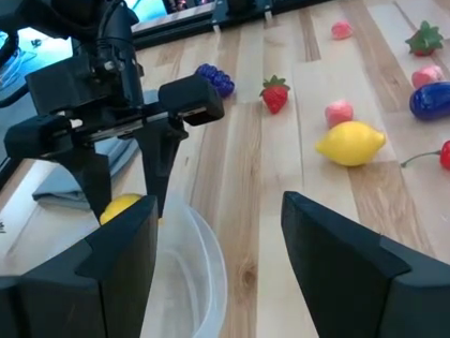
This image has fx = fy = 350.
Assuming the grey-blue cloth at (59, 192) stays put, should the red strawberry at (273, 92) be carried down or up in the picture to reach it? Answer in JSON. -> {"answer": "down"}
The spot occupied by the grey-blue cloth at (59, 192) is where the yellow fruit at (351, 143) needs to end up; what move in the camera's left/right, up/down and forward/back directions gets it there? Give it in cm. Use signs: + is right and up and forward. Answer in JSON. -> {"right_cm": -32.1, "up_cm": -6.2, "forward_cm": 11.3}
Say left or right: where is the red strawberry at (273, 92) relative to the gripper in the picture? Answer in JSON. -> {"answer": "right"}
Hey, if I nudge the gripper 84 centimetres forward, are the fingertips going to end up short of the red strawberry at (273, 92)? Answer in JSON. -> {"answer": false}
